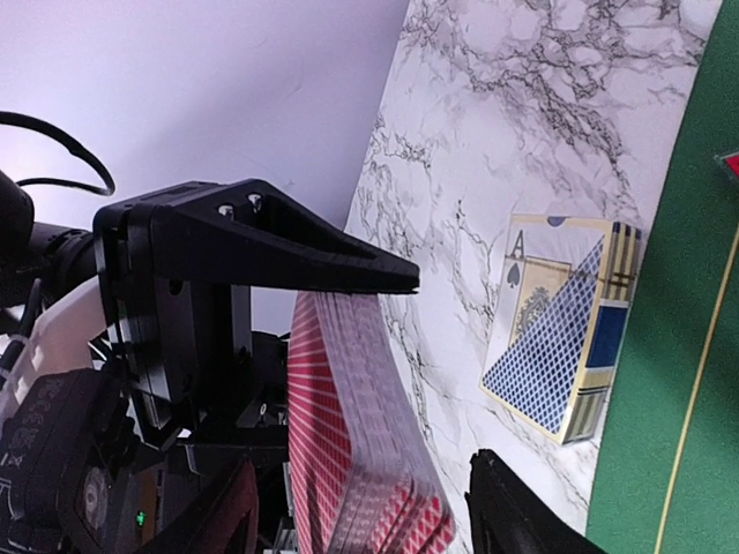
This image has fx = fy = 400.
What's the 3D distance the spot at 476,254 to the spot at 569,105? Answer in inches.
About 4.3 in, straight-line.
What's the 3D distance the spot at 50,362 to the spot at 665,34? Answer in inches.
About 9.8 in, straight-line.
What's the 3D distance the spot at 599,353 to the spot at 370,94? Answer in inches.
About 17.5 in, straight-line.
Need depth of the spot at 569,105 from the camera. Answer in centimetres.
17.0 cm or so.
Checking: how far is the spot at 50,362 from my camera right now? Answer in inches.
Roughly 3.4 in from the viewpoint.
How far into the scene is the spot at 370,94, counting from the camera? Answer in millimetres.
480 mm, roughly.
